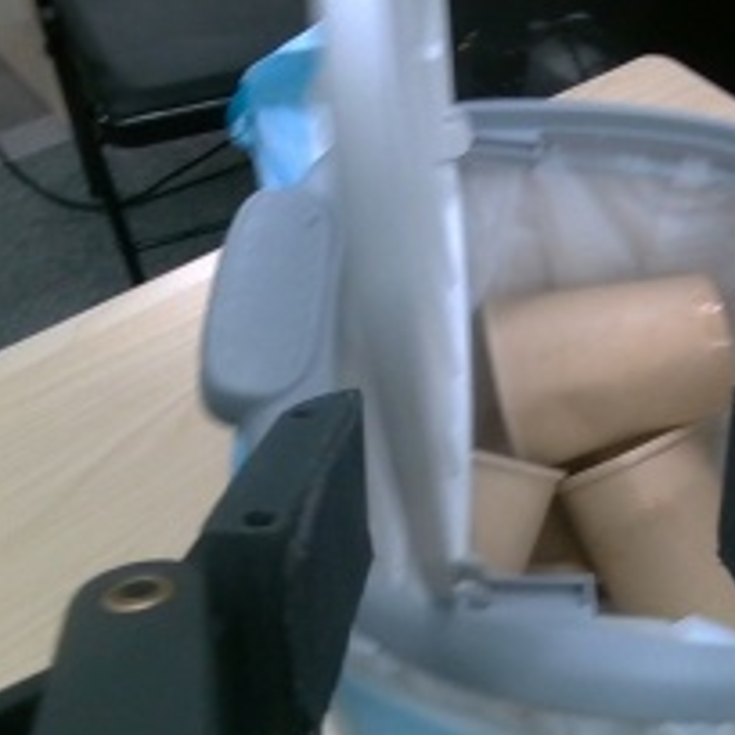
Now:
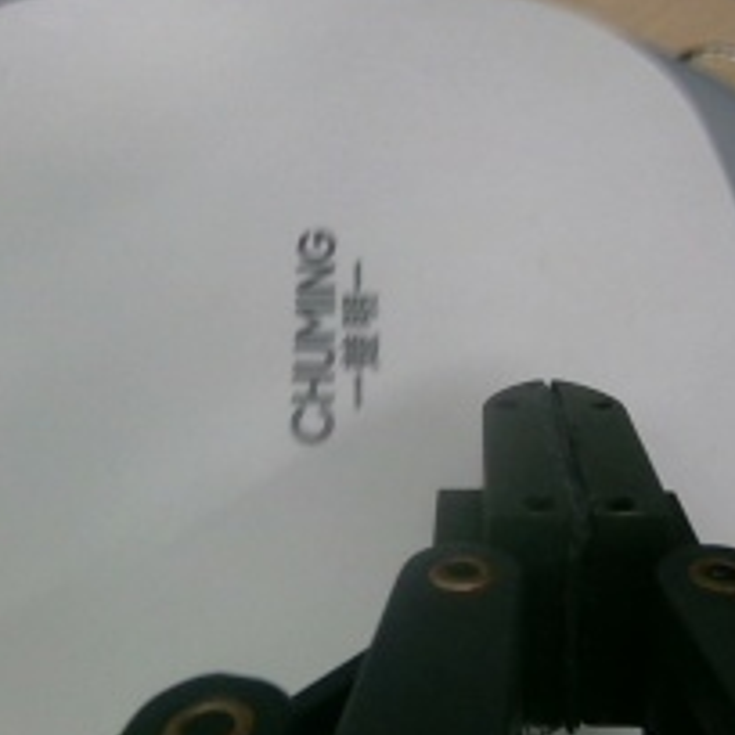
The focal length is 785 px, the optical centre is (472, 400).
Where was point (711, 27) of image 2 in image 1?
out of view
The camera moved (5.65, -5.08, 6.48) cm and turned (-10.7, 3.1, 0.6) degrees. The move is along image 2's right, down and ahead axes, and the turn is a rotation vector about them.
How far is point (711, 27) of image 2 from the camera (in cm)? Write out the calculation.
In image 1: out of view, so can't triangulate
Depth by eye ≈ 56.3 cm
